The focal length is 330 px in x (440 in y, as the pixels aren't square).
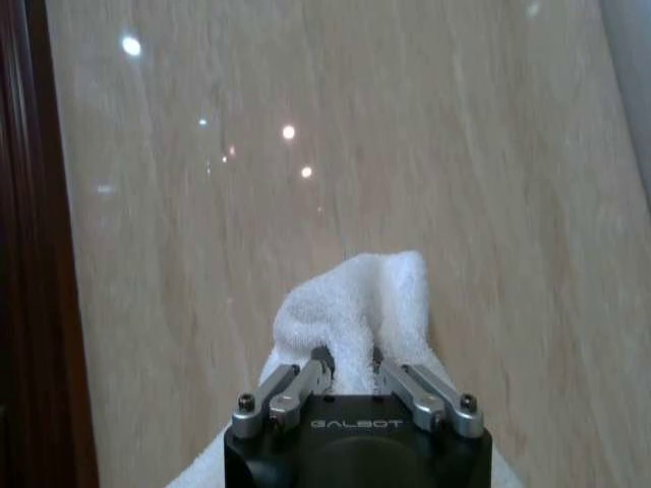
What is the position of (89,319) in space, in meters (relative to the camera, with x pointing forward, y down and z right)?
(0.303, 0.050, -0.225)

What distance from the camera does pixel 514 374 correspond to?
11.26 inches

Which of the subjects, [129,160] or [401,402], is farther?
[129,160]

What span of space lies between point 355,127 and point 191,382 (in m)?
0.231

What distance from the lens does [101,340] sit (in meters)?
0.301

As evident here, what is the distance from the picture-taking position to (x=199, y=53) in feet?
1.037

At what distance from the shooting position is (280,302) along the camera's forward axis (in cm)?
29.7

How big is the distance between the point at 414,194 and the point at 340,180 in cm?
6.9

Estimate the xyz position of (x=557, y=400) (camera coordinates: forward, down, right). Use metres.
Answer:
(0.283, 0.099, 0.199)

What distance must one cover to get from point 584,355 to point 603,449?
0.061 meters

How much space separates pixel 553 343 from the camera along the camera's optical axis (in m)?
0.287

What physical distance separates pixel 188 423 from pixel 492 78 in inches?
14.42

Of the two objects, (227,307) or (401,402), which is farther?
(227,307)

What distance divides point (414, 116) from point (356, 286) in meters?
0.155

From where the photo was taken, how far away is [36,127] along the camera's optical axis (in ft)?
0.969

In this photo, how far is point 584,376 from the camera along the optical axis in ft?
0.932

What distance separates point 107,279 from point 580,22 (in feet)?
1.567

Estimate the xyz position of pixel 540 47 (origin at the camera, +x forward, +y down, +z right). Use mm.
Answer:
(304, -142, 197)

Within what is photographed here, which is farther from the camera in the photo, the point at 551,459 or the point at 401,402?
the point at 551,459

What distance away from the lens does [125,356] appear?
299 millimetres

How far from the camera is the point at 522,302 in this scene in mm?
290
